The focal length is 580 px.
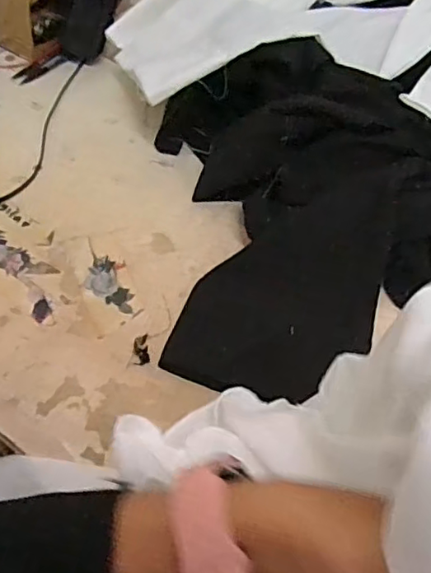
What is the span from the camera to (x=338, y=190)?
47.3 centimetres

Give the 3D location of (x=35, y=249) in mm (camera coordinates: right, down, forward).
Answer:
(-155, -32, 495)

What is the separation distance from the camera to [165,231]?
523 millimetres

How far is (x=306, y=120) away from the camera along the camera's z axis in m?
0.484

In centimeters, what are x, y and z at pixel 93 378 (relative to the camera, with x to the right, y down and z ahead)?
(-9.1, 6.8, 43.2)

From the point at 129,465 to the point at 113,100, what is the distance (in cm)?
44.7

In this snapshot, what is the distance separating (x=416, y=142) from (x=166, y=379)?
0.290m

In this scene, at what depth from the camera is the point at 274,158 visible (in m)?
0.502

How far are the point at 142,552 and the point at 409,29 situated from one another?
57.3cm

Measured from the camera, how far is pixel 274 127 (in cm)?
50.3

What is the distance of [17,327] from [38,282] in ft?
0.144

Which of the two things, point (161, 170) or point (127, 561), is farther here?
point (161, 170)

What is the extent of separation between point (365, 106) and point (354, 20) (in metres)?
0.194

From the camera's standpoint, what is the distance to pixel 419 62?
1.939 ft

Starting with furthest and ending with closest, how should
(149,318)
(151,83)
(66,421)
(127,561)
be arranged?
1. (151,83)
2. (149,318)
3. (66,421)
4. (127,561)

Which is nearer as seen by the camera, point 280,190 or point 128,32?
point 280,190

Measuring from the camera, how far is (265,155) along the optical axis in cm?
50.7

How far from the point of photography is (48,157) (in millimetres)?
562

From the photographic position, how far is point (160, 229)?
525mm

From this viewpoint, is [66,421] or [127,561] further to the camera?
[66,421]

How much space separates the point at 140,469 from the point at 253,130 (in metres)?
0.329

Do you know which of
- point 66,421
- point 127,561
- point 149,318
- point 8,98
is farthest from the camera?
point 8,98

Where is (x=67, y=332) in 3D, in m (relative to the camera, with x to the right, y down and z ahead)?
(-0.117, 0.036, 0.455)
